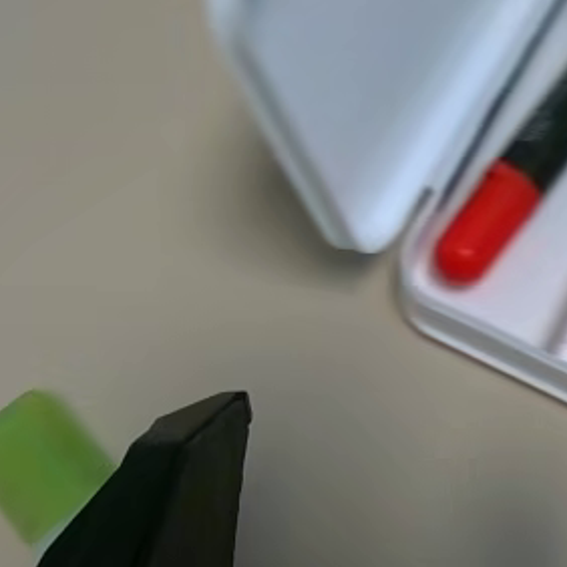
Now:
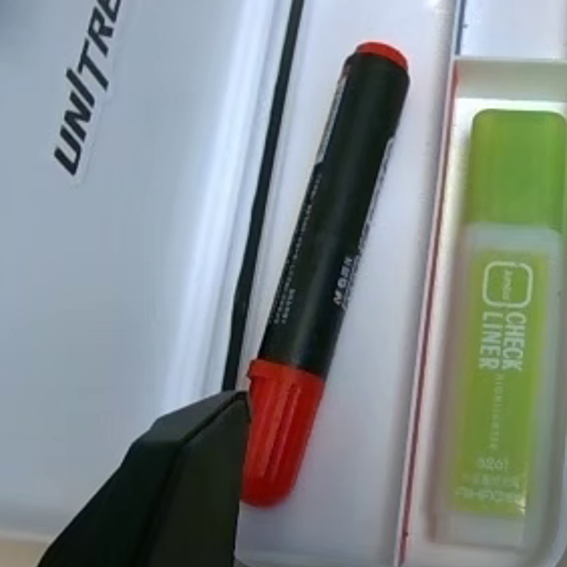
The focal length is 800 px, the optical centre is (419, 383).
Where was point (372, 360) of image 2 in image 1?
out of view
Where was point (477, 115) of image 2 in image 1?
out of view
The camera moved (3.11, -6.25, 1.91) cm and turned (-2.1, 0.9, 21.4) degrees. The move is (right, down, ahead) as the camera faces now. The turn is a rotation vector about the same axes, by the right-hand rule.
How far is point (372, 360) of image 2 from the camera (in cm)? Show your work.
Same point in image 1: out of view, so can't triangulate
Depth by eye: about 19.8 cm
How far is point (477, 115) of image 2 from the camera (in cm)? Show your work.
Same point in image 1: out of view, so can't triangulate
Depth by eye: about 21.0 cm
